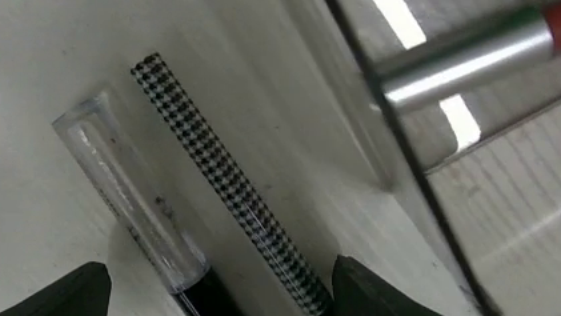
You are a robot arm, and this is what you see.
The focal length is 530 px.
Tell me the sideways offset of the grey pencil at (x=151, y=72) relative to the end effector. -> 1.7 cm to the left
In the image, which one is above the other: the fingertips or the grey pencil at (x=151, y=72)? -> the grey pencil at (x=151, y=72)
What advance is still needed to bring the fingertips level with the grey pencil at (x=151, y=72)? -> 3.1 cm
